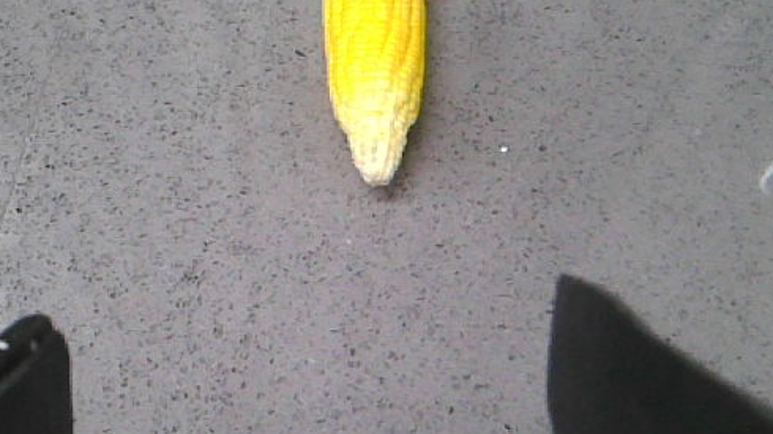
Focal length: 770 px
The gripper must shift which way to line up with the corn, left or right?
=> Pretty sure it's right.
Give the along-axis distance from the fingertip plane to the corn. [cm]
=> About 24.7 centimeters.
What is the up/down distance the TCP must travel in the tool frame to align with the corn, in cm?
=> Move 0.8 centimeters up.
